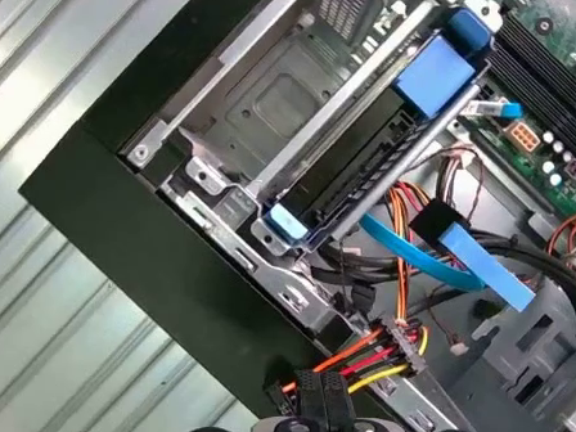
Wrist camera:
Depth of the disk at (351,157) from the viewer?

20.5 centimetres.

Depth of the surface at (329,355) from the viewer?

18.8 centimetres.

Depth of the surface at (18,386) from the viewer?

36.7 centimetres.

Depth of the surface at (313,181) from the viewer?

20.5 centimetres.

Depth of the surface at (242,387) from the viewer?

19.1 centimetres.

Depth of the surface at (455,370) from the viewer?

36.0 centimetres.

